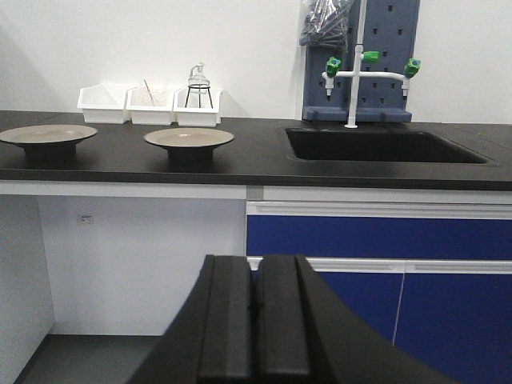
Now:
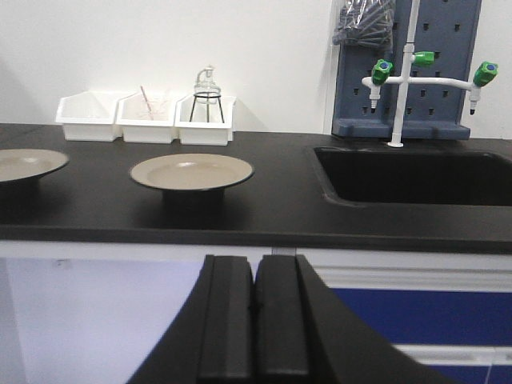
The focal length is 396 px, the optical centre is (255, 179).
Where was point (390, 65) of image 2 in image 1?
[338, 61]
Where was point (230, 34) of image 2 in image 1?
[217, 37]
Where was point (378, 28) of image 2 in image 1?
[335, 32]
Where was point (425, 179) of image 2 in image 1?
[373, 153]
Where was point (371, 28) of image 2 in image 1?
[330, 32]
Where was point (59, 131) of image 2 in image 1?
[79, 116]
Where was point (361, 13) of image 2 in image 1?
[321, 20]
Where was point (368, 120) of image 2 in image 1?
[331, 107]
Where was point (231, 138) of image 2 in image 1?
[219, 121]
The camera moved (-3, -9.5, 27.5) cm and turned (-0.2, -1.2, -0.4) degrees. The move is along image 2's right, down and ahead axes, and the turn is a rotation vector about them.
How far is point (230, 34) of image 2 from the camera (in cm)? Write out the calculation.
In image 1: (217, 37)
Lens distortion: small
With the camera's turn undone = (217, 37) rotated by (0.2, 1.2, 0.4) degrees = (226, 35)
Parallax in x = 226 - 230 = -4 px, too small to triangulate
Depth: about 122.9 cm
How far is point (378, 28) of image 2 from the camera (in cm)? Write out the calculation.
In image 1: (335, 32)
Lens distortion: small
With the camera's turn undone = (335, 32) rotated by (0.2, 1.2, 0.4) degrees = (345, 30)
Parallax in x = 345 - 378 = -33 px
Pixels from centre = 345 - 255 = 90 px
Depth = (focal length * move right - pixels from centre * move ahead) / parallax = (396 * (-3) - 90 * 27.5) / (-33) = (-1188 - 2475) / (-33) = -3663 / (-33) = 111.0 cm
